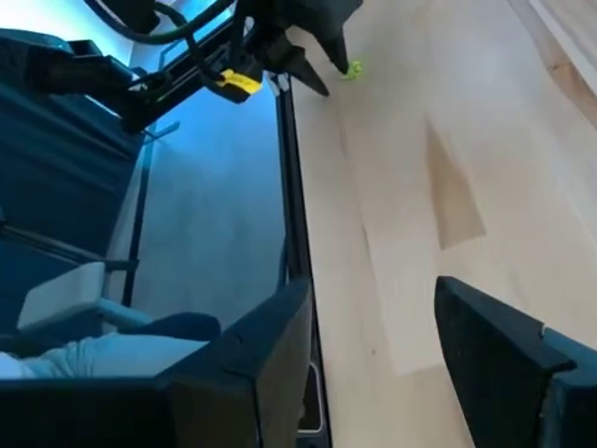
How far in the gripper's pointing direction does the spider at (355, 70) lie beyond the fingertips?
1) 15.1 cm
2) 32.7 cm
2
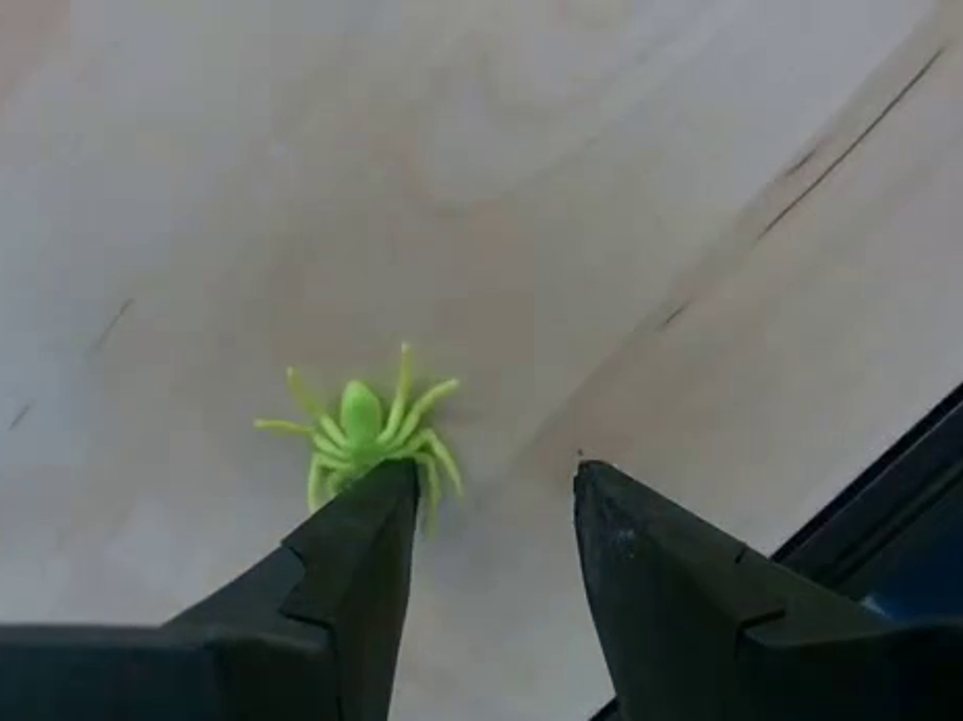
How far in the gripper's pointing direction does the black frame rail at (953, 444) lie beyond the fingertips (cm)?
0.6 cm
